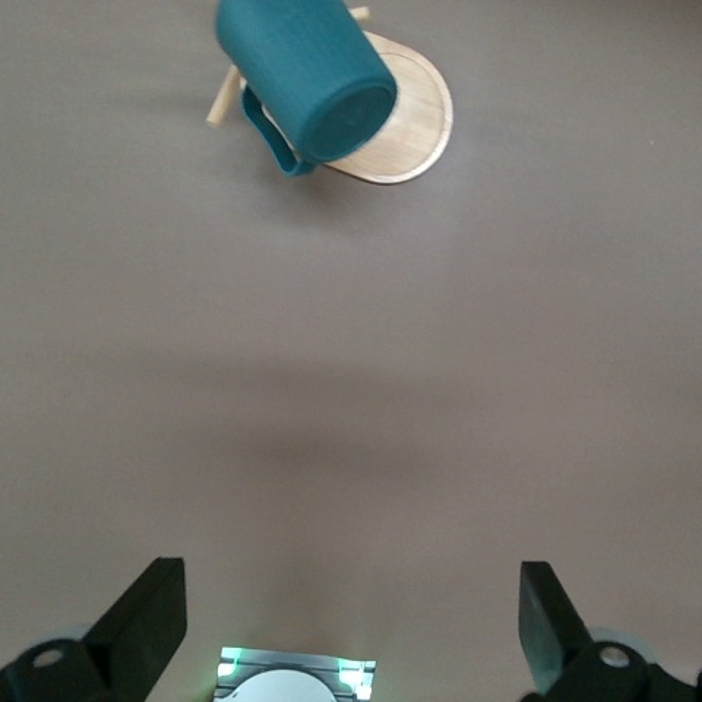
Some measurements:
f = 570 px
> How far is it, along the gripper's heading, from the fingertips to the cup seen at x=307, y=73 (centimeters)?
17.4cm
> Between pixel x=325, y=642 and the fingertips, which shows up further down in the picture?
pixel x=325, y=642
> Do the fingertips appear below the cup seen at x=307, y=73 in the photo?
yes
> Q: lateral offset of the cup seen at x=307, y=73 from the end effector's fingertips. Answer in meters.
left: 0.037m
